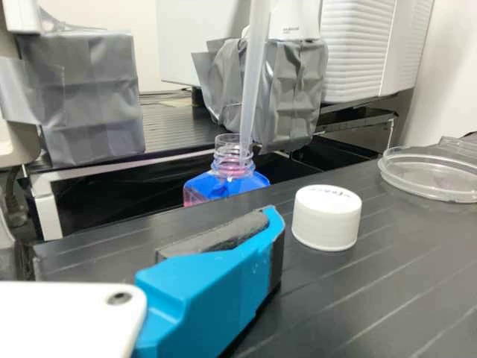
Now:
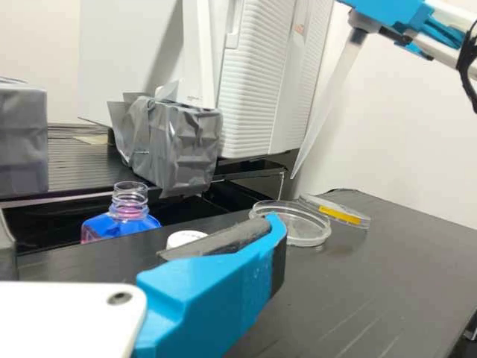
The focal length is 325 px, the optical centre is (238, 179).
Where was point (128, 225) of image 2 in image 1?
[235, 184]
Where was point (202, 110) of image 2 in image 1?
[304, 41]
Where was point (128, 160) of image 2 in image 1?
[218, 117]
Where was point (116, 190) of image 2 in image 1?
[218, 144]
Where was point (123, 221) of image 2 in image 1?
[228, 180]
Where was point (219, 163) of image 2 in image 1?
[322, 111]
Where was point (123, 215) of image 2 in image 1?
[227, 172]
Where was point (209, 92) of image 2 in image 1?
[310, 17]
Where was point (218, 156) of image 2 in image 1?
[322, 102]
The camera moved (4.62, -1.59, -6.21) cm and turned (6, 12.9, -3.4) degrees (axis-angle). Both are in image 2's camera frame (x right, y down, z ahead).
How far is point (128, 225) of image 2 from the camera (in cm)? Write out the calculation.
Match in image 1: (235, 184)
Lens distortion: small
Without the rotation = (235, 184) rotated by (-6, -12.9, 3.4) degrees = (159, 217)
Disparity in x = 159 - 128 = 31 px
Pixels from centre = 159 - 238 = -79 px
Depth = (focal length × move right - pixels from centre × move ahead) / disparity = (325 × 4.62 - (-79) × (-6.21)) / 31 = (1501.5 - 490.59) / 31 = 1010.91 / 31 = 32.6 cm
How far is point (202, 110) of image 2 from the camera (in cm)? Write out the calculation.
Match in image 1: (304, 41)
Lens distortion: small
Without the rotation = (304, 41) rotated by (-6, -12.9, 3.4) degrees = (235, 84)
Disparity in x = 235 - 202 = 33 px
Pixels from centre = 235 - 238 = -3 px
Depth = (focal length × move right - pixels from centre × move ahead) / disparity = (325 × 4.62 - (-3) × (-6.21)) / 33 = (1501.5 - 18.63) / 33 = 1482.87 / 33 = 44.9 cm
